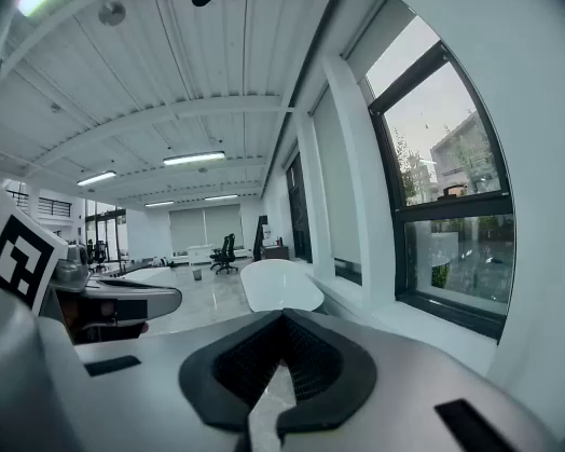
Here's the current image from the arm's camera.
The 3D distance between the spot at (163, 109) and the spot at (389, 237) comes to 2.99 meters.
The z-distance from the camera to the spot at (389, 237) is 1.01 meters.
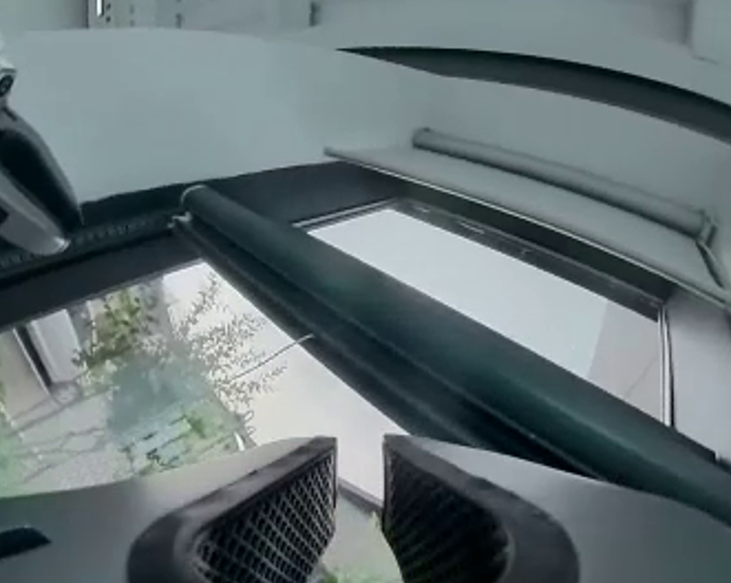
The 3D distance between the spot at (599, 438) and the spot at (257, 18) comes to 2.39 meters.
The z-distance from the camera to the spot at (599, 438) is 0.18 meters.
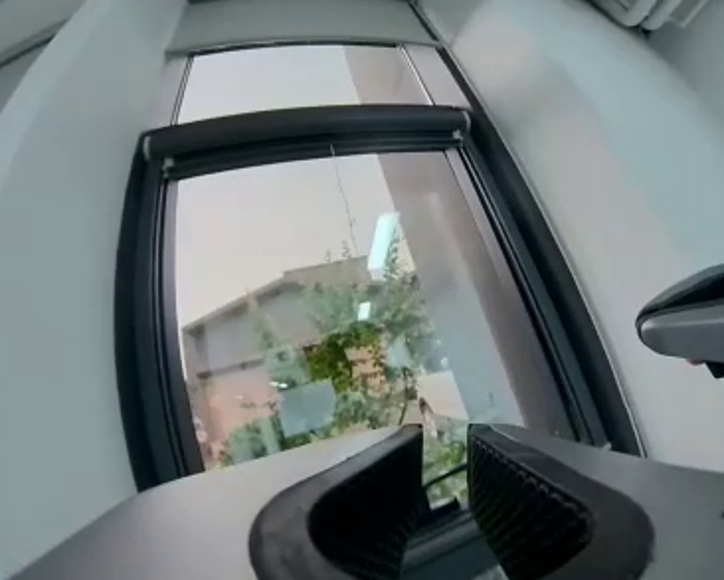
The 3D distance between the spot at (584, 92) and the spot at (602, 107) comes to 0.05 meters.
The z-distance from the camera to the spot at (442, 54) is 0.71 meters.
